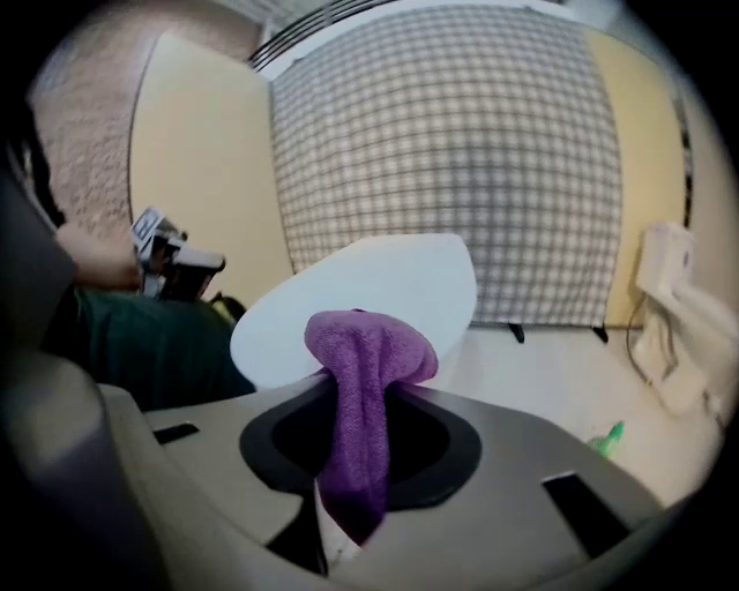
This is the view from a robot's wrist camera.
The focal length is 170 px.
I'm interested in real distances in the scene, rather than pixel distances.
How far apart, point to point, are point (284, 408) and point (435, 173)? -> ~86.3 cm
I want to know how far point (400, 209) is from the camera. -> Looks like 75.5 cm.
Distance, point (510, 378) to point (493, 167)? -> approx 86.8 cm
What's the distance to point (435, 173) from the camera position? -> 63.1 cm from the camera.
